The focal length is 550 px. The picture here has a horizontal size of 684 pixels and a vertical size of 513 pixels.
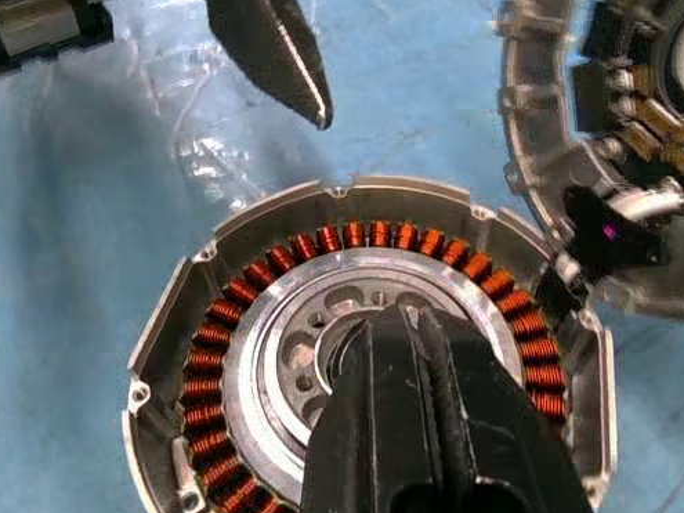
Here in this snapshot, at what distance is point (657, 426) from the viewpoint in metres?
0.122

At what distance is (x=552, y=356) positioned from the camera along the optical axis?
10.2cm

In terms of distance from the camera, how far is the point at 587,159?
0.100 metres

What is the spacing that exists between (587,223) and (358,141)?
99 millimetres

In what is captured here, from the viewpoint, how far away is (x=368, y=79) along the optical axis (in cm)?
20.3

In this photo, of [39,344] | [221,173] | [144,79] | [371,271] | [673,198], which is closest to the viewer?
[673,198]

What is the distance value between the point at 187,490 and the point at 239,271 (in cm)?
4.6

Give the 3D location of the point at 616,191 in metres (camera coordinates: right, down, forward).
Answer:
(0.049, -0.012, 0.095)

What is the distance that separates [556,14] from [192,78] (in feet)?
0.502

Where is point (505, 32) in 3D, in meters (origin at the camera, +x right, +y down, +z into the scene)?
(0.033, -0.045, 0.109)

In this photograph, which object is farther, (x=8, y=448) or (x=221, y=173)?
(x=221, y=173)

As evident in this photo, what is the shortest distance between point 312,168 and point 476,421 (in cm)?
12.9

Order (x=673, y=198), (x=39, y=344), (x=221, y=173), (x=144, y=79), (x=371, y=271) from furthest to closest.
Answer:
1. (x=144, y=79)
2. (x=221, y=173)
3. (x=39, y=344)
4. (x=371, y=271)
5. (x=673, y=198)

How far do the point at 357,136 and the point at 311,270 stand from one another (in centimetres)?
8.3

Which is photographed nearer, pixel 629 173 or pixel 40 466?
pixel 629 173

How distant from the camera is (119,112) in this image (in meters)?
0.208

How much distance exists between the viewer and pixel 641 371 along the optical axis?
0.128 meters

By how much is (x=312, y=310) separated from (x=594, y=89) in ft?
0.221

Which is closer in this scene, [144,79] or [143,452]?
[143,452]

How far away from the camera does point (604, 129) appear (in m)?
0.098

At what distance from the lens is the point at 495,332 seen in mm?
104

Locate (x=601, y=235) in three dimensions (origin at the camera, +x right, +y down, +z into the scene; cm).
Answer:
(4.7, -0.4, 9.7)

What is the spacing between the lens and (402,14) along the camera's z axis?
227mm
